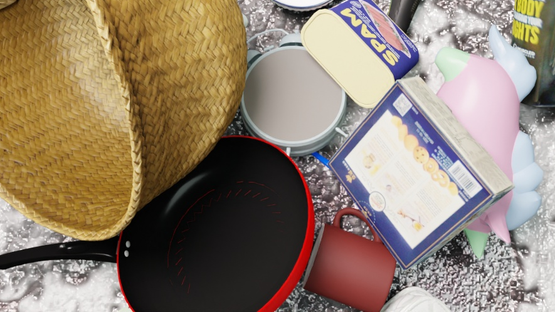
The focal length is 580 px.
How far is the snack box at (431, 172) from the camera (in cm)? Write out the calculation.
Opposite edges: (366, 115), (462, 230)
True size ≈ 15.3 cm
Apparent size = √((462 - 366)² + (230 - 115)²) = 150 px
Depth = focal length · true size / apparent size = 580 · 15.3 / 150 = 59.2 cm
